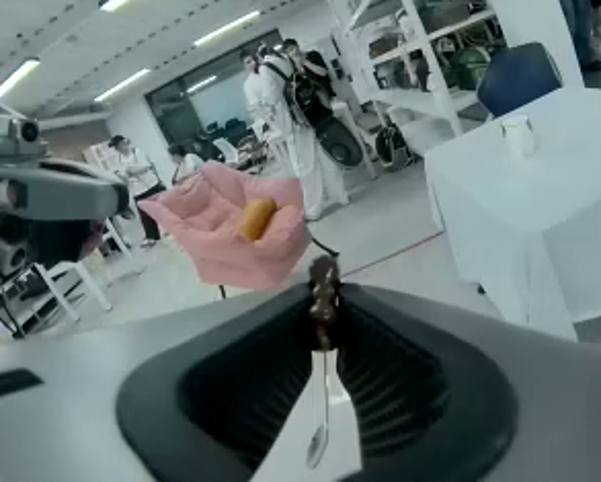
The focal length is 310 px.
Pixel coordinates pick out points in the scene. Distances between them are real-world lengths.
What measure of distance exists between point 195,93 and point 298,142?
351.3 cm

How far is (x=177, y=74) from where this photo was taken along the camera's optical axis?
4766 millimetres

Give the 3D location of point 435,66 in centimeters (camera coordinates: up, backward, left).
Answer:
(86.8, -132.8, -70.3)

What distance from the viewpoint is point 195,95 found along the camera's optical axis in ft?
16.172

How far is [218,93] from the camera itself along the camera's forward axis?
4.902 metres

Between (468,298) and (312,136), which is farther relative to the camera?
(312,136)

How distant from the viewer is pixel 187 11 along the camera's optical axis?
3879 millimetres

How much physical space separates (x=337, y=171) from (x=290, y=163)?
0.436 metres

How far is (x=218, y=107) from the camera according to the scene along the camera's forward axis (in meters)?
5.012

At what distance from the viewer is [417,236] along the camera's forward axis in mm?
1857

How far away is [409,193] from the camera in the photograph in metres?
2.344

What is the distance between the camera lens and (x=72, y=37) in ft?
9.982

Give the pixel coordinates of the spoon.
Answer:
(318, 282)

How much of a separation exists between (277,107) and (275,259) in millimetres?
1329

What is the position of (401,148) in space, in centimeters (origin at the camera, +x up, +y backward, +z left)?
(83.0, -271.0, -93.9)

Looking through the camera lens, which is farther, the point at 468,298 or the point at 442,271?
the point at 442,271

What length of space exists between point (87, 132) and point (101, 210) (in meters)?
6.693

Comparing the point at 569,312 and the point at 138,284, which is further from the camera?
the point at 138,284
